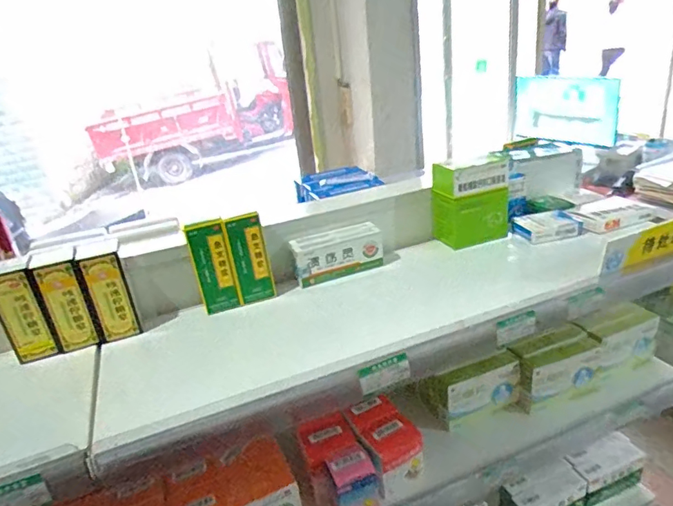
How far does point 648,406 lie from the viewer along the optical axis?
2.509ft

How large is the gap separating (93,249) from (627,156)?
2.088 m

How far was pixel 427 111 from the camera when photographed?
8.411 ft

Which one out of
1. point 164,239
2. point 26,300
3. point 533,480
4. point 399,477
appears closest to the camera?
point 26,300

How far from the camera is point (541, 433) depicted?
2.428 ft

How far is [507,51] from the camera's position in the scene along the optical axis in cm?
257.4

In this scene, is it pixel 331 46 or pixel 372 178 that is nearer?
pixel 372 178

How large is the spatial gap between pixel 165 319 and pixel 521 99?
2168mm

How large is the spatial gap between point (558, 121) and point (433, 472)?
2.046 metres

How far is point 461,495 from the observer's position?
2.247ft

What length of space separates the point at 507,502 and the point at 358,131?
1604mm

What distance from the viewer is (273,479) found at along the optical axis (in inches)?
23.33

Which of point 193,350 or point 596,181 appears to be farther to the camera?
point 596,181

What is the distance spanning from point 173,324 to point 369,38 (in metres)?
1.711

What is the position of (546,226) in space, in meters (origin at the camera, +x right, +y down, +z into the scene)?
(0.337, -0.043, 0.784)

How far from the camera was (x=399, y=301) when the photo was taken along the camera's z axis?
2.563 feet

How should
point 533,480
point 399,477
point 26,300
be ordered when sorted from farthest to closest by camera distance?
point 533,480
point 399,477
point 26,300

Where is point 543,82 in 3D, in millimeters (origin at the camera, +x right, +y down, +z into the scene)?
(950, -781, 2243)

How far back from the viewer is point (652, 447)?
5.714 ft

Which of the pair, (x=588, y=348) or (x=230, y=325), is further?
(x=588, y=348)

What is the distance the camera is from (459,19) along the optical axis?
8.127 feet

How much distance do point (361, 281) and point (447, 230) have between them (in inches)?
6.76

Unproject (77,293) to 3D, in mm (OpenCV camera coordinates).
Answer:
(-323, 51, 607)
